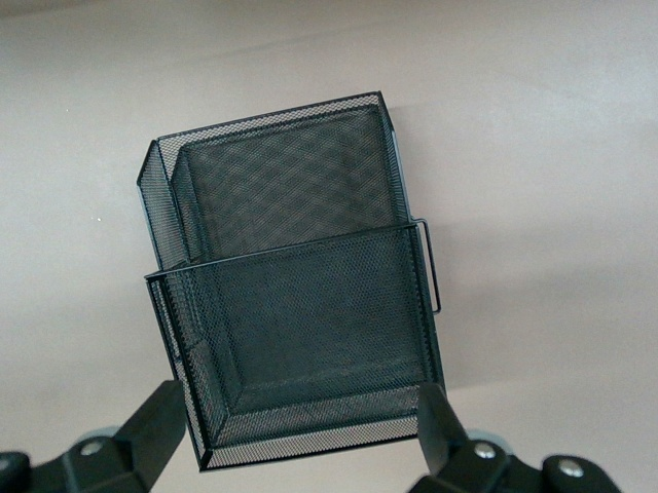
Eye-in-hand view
Q: How far back from the lens is the surface at column 286, row 128?
A: 48.1 cm
Q: hey which is further back, the surface at column 482, row 219 or the surface at column 324, row 417
A: the surface at column 482, row 219
Q: What's the camera depth reading for the surface at column 349, row 49?
A: 46.8 cm
Q: distance from camera to the surface at column 372, row 54?
A: 46.8 cm
